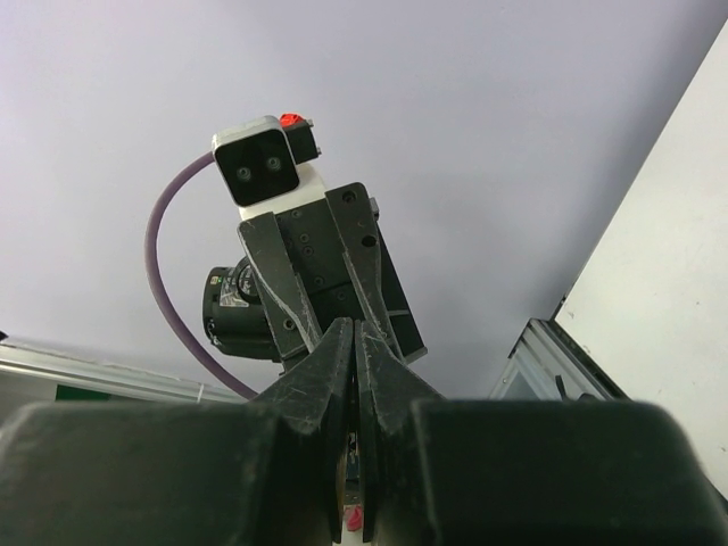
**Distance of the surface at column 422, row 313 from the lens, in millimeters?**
Maybe 778 millimeters.

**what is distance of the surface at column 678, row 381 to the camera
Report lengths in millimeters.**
I'd say 523 millimeters.

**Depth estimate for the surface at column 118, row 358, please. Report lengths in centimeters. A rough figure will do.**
Close to 75 centimeters.

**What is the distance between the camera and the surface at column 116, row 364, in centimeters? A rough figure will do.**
I'd say 76 centimeters.

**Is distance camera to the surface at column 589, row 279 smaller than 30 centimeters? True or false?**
False

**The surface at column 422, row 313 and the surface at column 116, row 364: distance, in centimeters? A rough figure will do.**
Looks like 53 centimeters.

